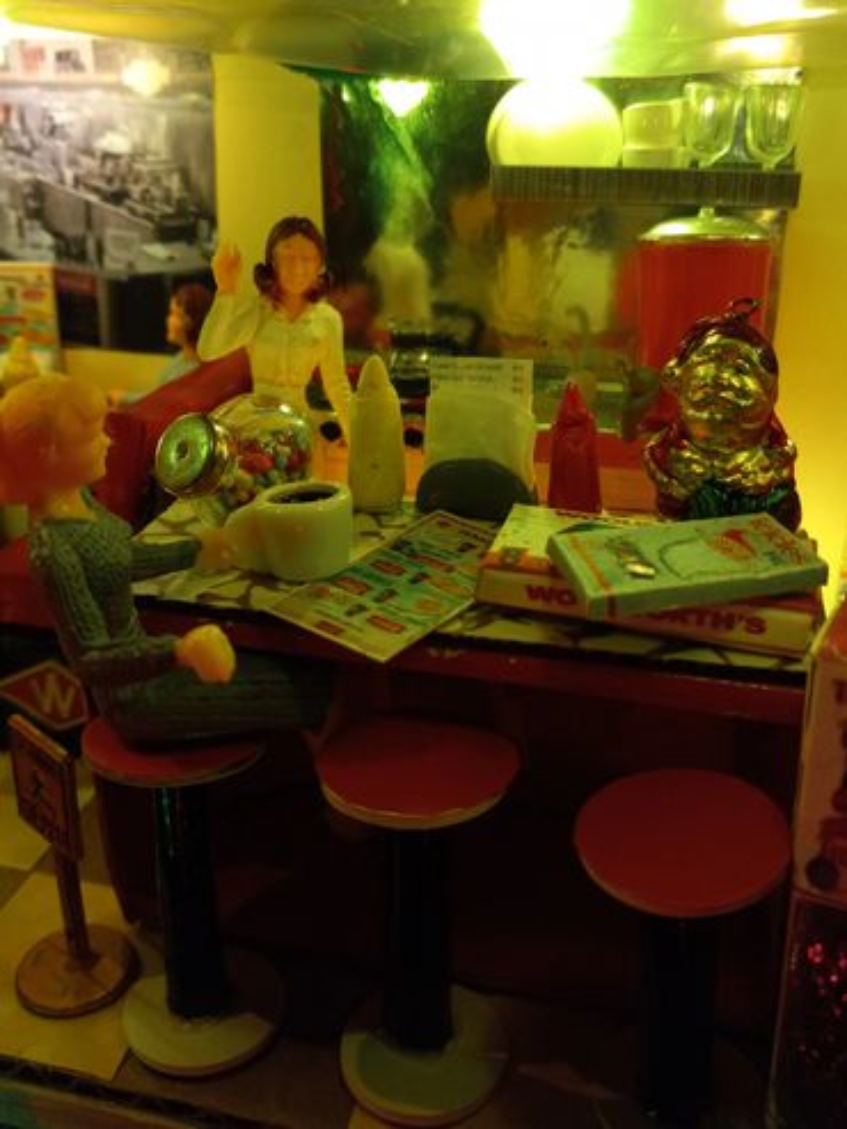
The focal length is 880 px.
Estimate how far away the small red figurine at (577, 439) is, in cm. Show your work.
Edge pixels: (574, 381), (573, 512)
Real size ≈ 3.9 cm
Apparent size = sqrt((574 - 573)^2 + (512 - 381)^2) = 131 px
Depth = focal length * real size / apparent size = 880 * 3.9 / 131 = 26.2 cm
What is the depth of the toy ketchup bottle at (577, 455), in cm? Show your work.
Edge pixels: (575, 381), (574, 512)
Real size ≈ 3.9 cm
Apparent size = sqrt((575 - 574)^2 + (512 - 381)^2) = 131 px
Depth = focal length * real size / apparent size = 880 * 3.9 / 131 = 26.2 cm
